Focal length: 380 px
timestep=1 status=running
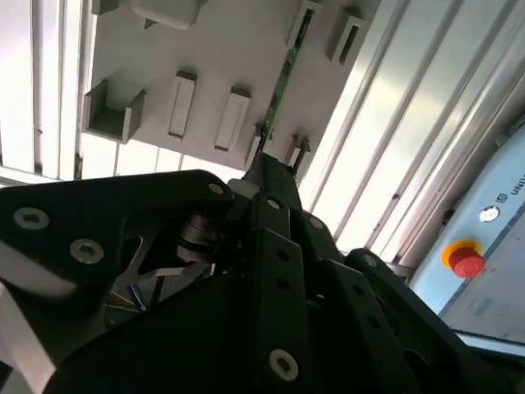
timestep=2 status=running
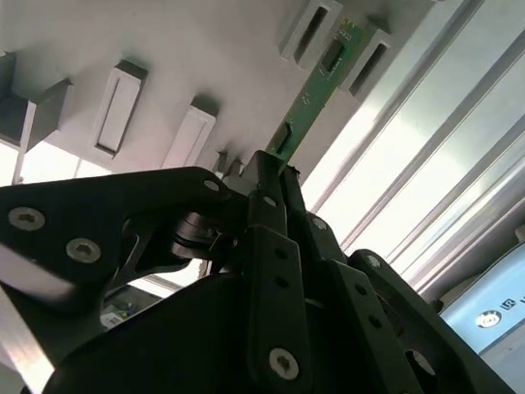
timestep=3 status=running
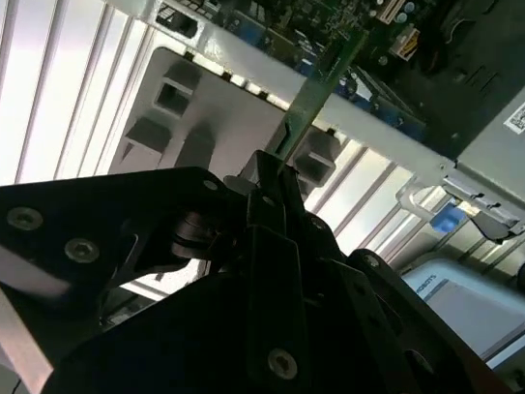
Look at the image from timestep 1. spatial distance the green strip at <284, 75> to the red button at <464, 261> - 238 mm
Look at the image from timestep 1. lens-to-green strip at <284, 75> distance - 320 mm
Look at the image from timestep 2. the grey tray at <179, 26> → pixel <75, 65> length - 67 mm
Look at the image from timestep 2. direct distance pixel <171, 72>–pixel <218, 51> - 31 mm
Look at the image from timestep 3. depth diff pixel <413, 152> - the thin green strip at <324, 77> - 60 mm
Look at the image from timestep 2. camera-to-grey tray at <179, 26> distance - 209 mm
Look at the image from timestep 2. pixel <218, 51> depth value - 216 mm
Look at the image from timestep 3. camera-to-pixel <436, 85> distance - 282 mm
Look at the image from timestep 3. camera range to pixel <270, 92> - 204 mm
